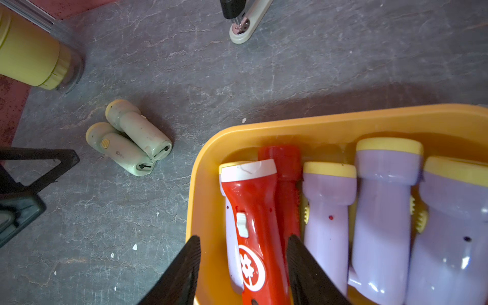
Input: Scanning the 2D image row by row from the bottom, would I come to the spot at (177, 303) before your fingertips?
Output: Yes.
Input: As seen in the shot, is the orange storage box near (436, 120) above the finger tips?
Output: Yes.
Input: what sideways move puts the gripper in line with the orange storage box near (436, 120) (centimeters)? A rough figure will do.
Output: Approximately 14 cm right.
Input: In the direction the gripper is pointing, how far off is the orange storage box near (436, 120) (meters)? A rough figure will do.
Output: 0.05 m ahead.
